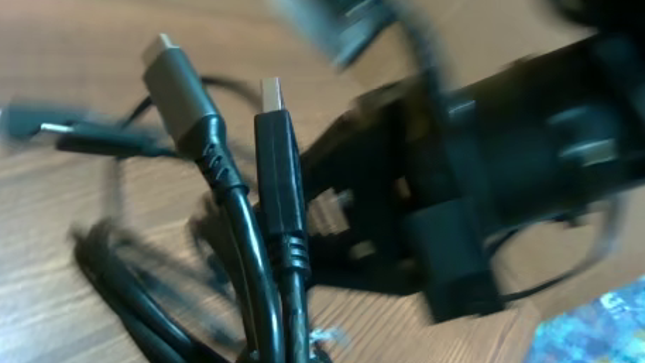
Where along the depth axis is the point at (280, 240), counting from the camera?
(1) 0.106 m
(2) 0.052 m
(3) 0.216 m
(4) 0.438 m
(1) 0.106 m
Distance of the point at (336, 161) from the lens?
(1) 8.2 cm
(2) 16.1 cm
(2) 16.1 cm
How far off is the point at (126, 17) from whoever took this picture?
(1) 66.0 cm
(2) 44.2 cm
(1) 66.0 cm
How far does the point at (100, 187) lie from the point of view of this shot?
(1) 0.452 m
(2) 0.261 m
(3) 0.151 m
(1) 0.452 m
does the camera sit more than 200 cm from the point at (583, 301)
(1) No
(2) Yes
(1) No
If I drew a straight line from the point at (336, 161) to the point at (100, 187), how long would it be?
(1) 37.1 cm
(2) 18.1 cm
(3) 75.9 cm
(1) 37.1 cm
